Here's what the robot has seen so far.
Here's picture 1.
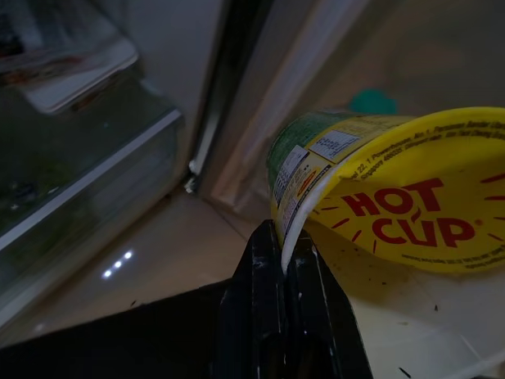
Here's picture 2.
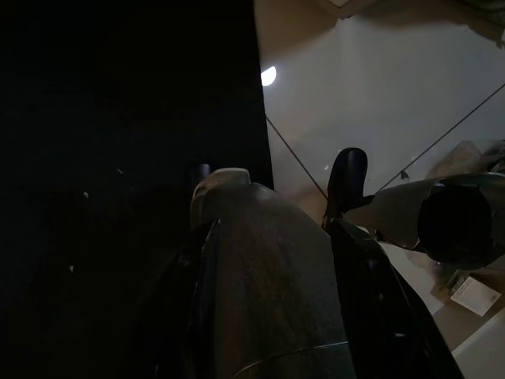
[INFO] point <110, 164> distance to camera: 56.8 cm
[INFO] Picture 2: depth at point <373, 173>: 68.6 cm
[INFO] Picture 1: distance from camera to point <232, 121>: 42.1 cm
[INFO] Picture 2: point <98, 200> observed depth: 57.6 cm
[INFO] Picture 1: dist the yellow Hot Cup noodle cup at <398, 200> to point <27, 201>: 44.6 cm
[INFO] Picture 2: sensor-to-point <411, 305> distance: 7.4 cm
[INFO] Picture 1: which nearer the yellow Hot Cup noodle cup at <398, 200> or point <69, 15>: the yellow Hot Cup noodle cup at <398, 200>
